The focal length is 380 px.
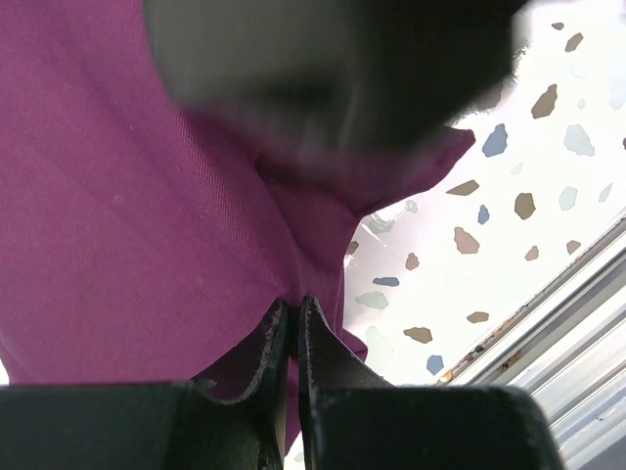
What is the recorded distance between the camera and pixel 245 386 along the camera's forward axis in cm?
7.0

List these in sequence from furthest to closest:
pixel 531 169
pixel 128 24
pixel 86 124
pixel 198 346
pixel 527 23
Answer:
pixel 531 169 > pixel 527 23 > pixel 198 346 > pixel 86 124 > pixel 128 24

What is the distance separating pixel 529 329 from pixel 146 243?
235 millimetres

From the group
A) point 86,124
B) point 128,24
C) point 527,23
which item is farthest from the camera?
point 527,23

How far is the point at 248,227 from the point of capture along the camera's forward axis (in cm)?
13.9

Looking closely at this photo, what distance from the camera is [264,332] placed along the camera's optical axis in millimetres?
105

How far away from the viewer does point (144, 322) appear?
0.174 metres

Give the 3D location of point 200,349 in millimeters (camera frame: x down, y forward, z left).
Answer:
(51, 176, 55)

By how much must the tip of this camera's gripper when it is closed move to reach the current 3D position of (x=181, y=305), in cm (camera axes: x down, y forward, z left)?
(0.5, 2.1, 5.3)

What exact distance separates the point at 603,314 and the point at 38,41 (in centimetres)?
32.9

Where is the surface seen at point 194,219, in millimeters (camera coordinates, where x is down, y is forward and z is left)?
(-7, 155, 51)

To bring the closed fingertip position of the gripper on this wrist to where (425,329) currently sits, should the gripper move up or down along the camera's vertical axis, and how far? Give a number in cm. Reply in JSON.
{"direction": "down", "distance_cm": 3.5}

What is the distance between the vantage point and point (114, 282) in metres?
0.169

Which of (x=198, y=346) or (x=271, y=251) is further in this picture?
(x=198, y=346)

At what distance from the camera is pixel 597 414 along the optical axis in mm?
259

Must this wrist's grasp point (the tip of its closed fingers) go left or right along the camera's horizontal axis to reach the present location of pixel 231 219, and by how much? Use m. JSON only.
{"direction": "left", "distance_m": 0.024}

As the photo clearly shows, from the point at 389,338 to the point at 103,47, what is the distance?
215 mm

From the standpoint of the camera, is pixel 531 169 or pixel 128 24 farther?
pixel 531 169

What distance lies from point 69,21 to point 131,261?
94 millimetres

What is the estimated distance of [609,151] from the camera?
0.701 feet

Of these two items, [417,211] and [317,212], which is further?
[417,211]

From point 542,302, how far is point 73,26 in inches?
10.98

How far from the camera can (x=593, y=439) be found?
0.865 feet

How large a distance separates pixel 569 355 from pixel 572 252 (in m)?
0.073

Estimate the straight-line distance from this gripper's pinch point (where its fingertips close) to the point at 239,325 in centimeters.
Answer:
3.7

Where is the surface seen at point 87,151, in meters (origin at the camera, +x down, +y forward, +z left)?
(-0.035, 0.153, 0.094)

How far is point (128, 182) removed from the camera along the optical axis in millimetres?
155
